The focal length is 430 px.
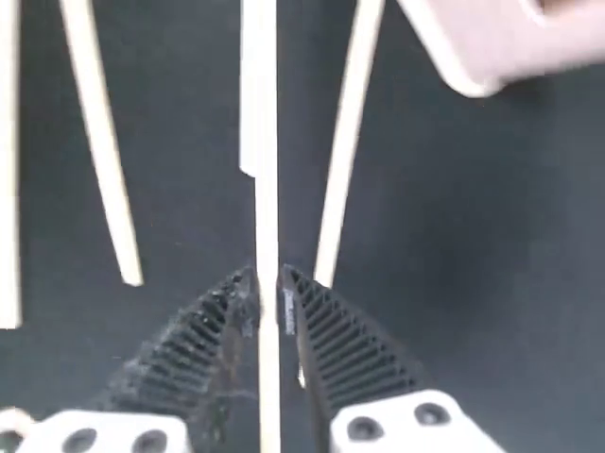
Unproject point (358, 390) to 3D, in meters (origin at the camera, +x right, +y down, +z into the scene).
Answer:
(0.012, 0.034, 0.087)

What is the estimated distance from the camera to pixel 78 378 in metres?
0.17

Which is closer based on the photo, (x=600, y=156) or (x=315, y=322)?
(x=315, y=322)

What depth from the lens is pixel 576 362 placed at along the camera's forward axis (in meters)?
0.25

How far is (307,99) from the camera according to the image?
185 millimetres

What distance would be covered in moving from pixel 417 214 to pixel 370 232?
0.086 ft

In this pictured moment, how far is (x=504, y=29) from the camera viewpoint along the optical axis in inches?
6.36

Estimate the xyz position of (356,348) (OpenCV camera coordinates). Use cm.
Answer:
(1.3, 2.9, 9.7)

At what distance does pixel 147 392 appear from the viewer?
84 mm

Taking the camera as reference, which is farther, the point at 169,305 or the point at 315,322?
the point at 169,305

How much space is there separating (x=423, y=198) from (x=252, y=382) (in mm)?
117

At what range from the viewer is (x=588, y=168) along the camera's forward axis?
23.4cm

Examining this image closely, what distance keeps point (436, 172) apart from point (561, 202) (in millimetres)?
80

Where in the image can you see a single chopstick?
(267, 217)

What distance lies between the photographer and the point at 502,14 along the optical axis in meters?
0.16

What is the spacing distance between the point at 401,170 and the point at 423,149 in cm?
1.5

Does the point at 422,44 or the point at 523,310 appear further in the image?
the point at 523,310

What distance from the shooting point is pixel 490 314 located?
0.23 metres
